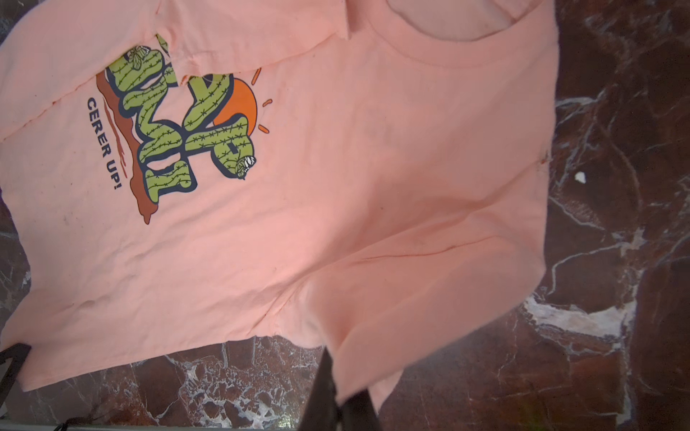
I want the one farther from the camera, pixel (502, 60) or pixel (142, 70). It's pixel (142, 70).
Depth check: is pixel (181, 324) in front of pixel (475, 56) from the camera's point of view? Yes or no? no
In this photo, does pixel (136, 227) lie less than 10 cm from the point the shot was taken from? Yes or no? no
